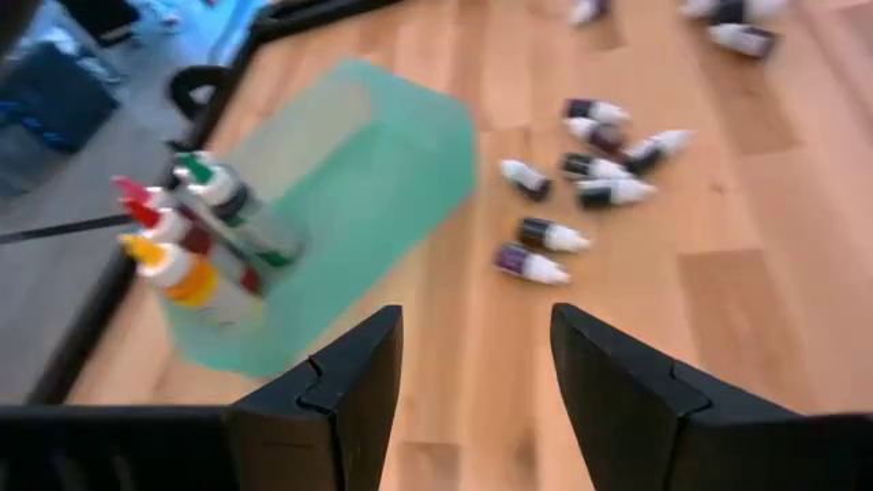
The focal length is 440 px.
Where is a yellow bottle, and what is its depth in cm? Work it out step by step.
Location: (178, 270)
Edge pixels: (123, 244), (253, 314)
Size in the image = √((253 − 123)² + (314 − 244)²) = 148 px
Physical size ≈ 9.9 cm
Distance from the camera = focal length × physical size / size in the image = 440 × 9.9 / 148 = 29.4 cm
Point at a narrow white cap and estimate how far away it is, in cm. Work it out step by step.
Location: (543, 272)
Edge pixels: (526, 265), (569, 276)
Size in the image = √((569 − 526)² + (276 − 265)²) = 44 px
Physical size ≈ 2.8 cm
Distance from the camera = focal length × physical size / size in the image = 440 × 2.8 / 44 = 28.0 cm
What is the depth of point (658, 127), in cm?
33.5
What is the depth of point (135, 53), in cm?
331.8
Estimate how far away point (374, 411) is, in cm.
7.8
